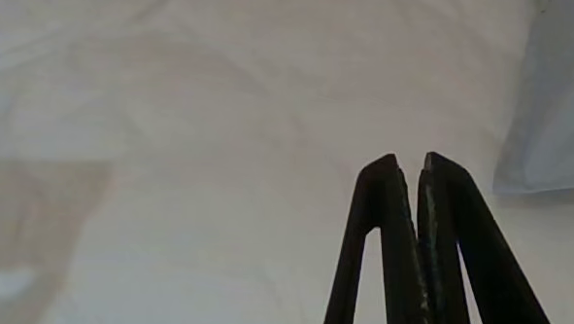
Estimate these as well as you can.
Is it the case that the white duvet at pixel (135, 89) is closer to the camera than the spot at pixel (558, 132)? Reply YES or NO.
=> NO
How far does the spot at pixel (394, 54) lie from the point of view of this shot? Reply in plain English.
=> That's 553 millimeters.
From where this photo was taken, how far away is the spot at pixel (127, 54)? Reply in plain English.
=> Close to 577 millimeters.
Which is at a greater distance from the camera, the spot at pixel (73, 57) or the spot at pixel (182, 281)? Reply in plain English.
=> The spot at pixel (73, 57) is further.
Distance from the spot at pixel (394, 54) to the white duvet at pixel (135, 89)? Reply in plain English.
=> About 221 millimeters.
